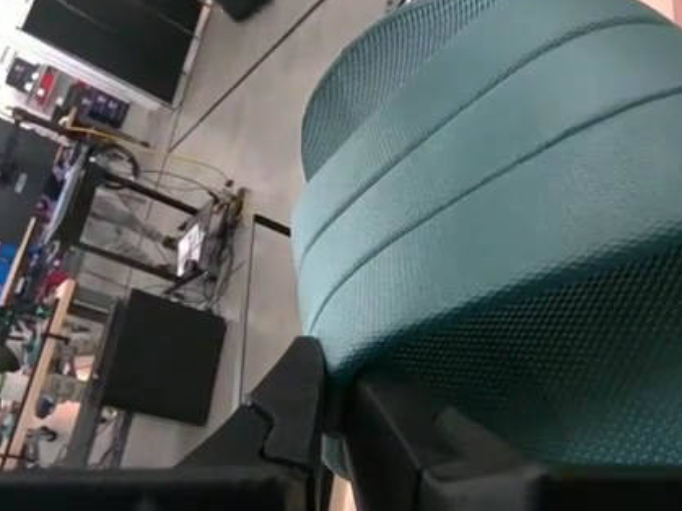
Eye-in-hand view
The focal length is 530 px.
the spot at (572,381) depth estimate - 6 inches
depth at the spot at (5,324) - 112 inches
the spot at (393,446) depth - 3 inches
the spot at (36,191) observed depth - 109 inches
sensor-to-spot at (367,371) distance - 3 inches
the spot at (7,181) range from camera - 106 inches
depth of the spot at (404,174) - 4 inches
